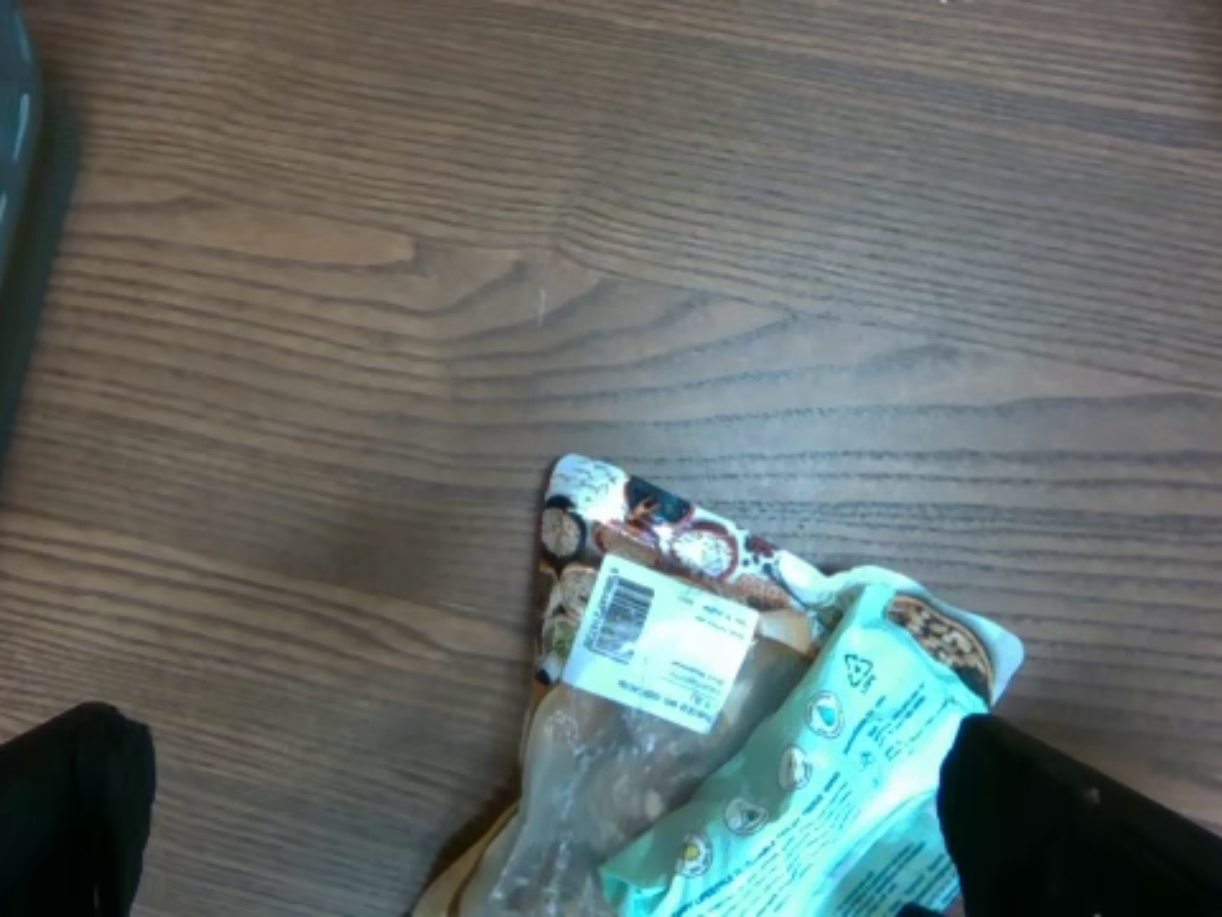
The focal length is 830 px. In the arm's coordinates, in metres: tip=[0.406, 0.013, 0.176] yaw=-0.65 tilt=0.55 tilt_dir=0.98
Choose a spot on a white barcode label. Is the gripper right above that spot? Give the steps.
White barcode label: at (665, 635)
Where the gripper would land: (552, 622)
Gap right in the image ≈ 0.032 m
Gap up in the image ≈ -0.003 m
Image right, in the arm's axes = (cos(yaw), sin(yaw)) = (cos(-0.65), sin(-0.65)) = (0.796, -0.605)
Image up, in the arm's axes = (-sin(yaw), cos(yaw)) = (0.605, 0.796)
Move = gap right × image right + gap up × image up = 0.032 × (0.796, -0.605) + (-0.003) × (0.605, 0.796) = (0.024, -0.022) m
Target = tip + move = (0.406, 0.013) + (0.024, -0.022) = (0.430, -0.009) m
Distance to move = √(0.024² + (-0.022)²) = 0.033 m
Lined up (within 0.02 m)? 0.033 ≥ 0.02, so no
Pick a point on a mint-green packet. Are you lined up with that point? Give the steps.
Mint-green packet: at (800, 836)
Where the gripper would land: (552, 622)
Gap right in the image ≈ 0.066 m
Gap up in the image ≈ -0.054 m
Image right, in the arm's axes = (cos(yaw), sin(yaw)) = (cos(-0.65), sin(-0.65)) = (0.796, -0.605)
Image up, in the arm's axes = (-sin(yaw), cos(yaw)) = (0.605, 0.796)
Move = gap right × image right + gap up × image up = 0.066 × (0.796, -0.605) + (-0.054) × (0.605, 0.796) = (0.020, -0.083) m
Target = tip + move = (0.406, 0.013) + (0.020, -0.083) = (0.426, -0.070) m
Distance to move = √(0.020² + (-0.083)²) = 0.085 m
Lined up (within 0.02 m)? 0.085 ≥ 0.02, so no
